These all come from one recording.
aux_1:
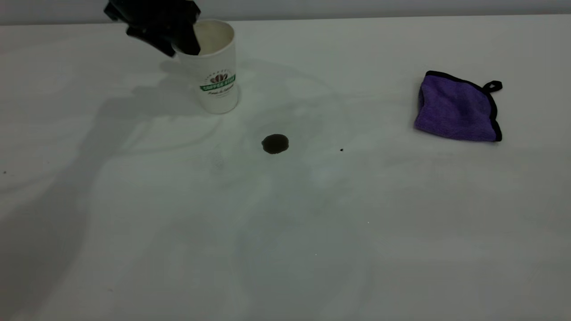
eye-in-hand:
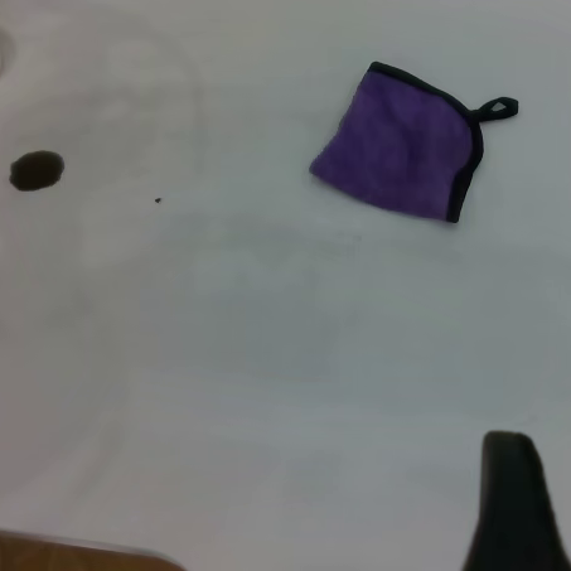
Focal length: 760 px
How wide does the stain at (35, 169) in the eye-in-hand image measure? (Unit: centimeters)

It's about 4.0 centimeters across.

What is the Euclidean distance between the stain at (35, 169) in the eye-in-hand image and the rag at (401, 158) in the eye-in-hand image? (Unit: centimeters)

About 28.0 centimeters.

